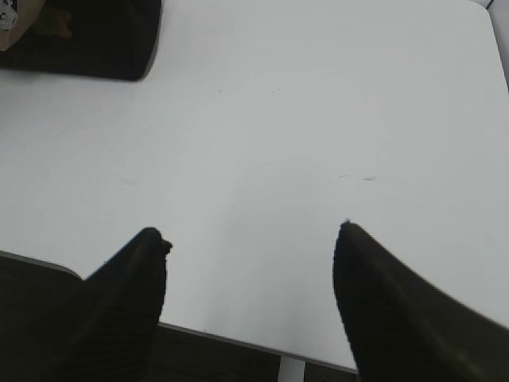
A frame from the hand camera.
- The black bag located at (88, 40): how far in front of the fingers, along the direction the hand points?
A. 13 in
B. 27 in
C. 6 in
- A
- Horizontal and vertical move so the jaws point at the black bag located at (88, 40)?
A. 6 in to the right, 1 in up
B. 6 in to the right, 1 in down
C. 6 in to the left, 1 in down
D. 6 in to the left, 1 in up
- D
